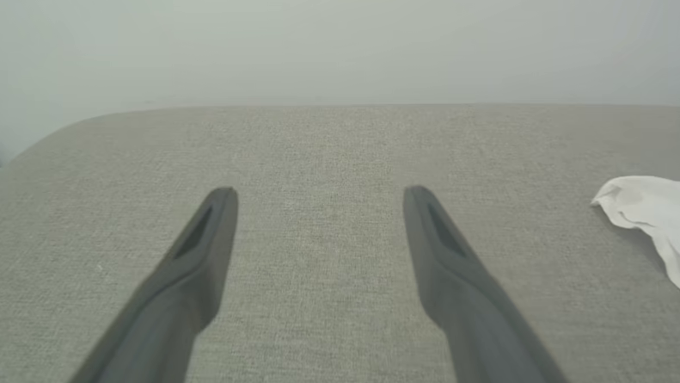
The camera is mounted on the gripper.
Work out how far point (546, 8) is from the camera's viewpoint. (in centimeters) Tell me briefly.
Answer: The range from the camera to point (546, 8) is 52.4 centimeters.
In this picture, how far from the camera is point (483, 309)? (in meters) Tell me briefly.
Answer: The camera is separated from point (483, 309) by 0.070 meters.
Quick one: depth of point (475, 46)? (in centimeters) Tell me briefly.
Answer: The range from the camera to point (475, 46) is 55.9 centimeters.
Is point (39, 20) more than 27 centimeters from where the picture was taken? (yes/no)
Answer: yes
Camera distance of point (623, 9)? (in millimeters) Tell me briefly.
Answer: Measured from the camera, point (623, 9) is 516 millimeters away.
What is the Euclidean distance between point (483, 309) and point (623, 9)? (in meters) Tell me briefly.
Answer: Taking depth into account, point (483, 309) and point (623, 9) are 0.613 meters apart.
